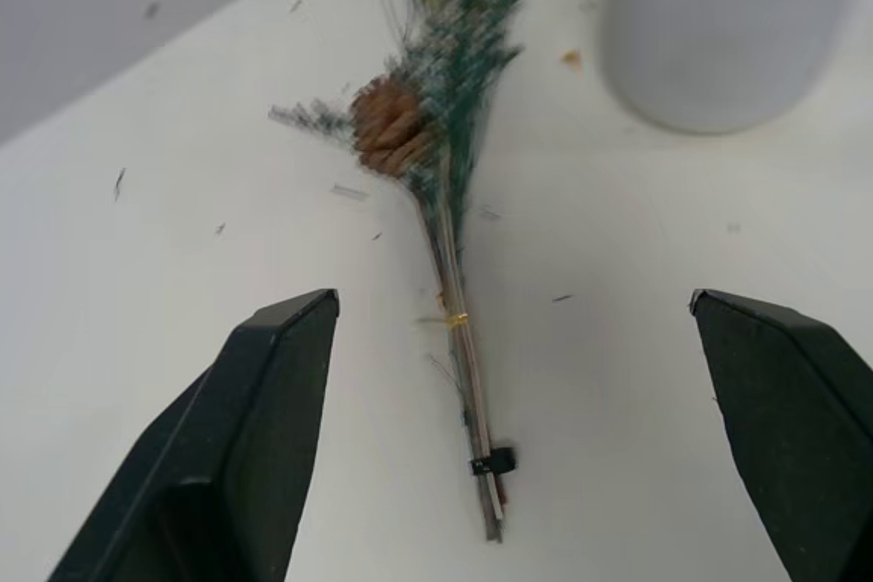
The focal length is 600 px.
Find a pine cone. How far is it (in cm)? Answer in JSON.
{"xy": [392, 132], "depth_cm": 21.5}
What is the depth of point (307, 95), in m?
0.271
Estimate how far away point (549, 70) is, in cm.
24.8
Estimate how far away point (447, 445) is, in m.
0.209
